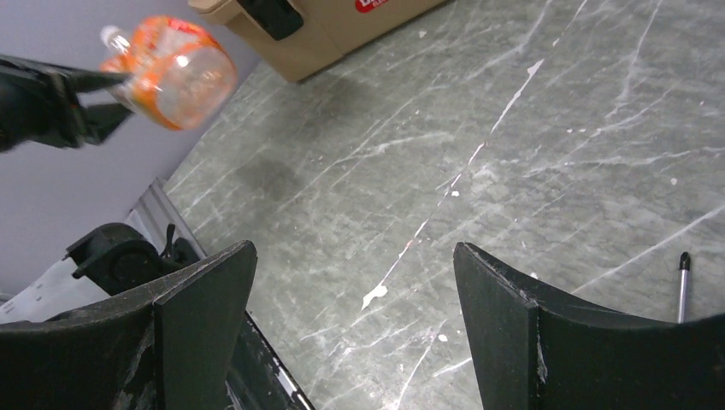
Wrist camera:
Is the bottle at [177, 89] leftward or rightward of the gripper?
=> Left.
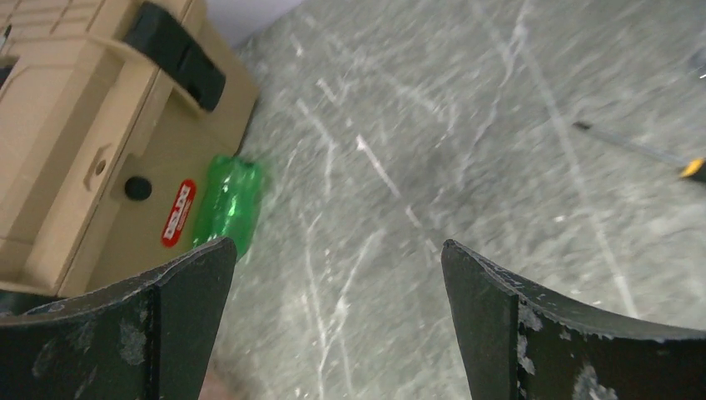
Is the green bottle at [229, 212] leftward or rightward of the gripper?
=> Left.
